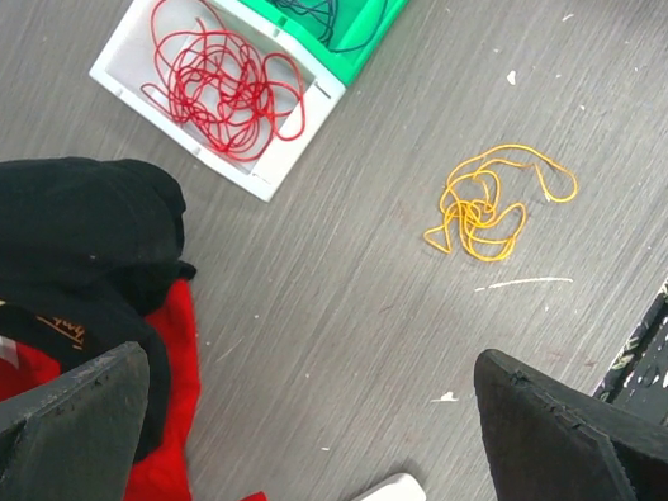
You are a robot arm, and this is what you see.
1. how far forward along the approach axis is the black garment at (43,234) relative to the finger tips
8.9 cm
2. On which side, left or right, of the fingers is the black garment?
Left
